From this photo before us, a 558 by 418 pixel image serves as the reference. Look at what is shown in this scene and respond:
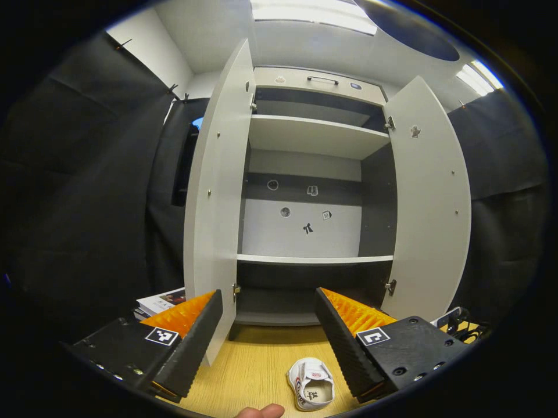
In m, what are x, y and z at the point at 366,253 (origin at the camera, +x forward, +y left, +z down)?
(0.653, -0.344, 0.197)

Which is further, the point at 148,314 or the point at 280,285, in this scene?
the point at 280,285

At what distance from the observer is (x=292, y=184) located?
0.75 meters

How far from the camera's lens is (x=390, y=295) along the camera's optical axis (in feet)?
1.38

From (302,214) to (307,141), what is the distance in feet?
1.07

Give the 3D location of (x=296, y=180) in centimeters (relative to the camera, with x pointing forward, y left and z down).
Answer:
(75.1, -7.3, -13.4)

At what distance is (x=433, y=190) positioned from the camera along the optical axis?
0.34m

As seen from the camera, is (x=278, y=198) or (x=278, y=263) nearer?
(x=278, y=263)

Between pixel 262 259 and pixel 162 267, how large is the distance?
71.1 cm

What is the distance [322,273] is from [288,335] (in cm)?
30.4

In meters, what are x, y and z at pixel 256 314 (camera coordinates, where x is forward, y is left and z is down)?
(0.421, 0.060, 0.323)

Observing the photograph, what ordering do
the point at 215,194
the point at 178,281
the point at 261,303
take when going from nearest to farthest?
the point at 215,194 < the point at 261,303 < the point at 178,281

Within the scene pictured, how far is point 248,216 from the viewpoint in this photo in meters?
0.73

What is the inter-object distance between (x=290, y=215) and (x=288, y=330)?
0.50 m

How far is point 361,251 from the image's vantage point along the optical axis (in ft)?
2.28

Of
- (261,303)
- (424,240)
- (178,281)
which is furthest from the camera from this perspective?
(178,281)

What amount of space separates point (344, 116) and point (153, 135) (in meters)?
0.93

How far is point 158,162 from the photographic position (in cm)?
81.6

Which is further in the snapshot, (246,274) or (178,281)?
(178,281)

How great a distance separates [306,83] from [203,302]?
75.0cm

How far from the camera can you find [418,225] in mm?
383

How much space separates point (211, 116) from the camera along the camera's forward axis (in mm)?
215

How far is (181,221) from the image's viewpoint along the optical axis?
2.651ft
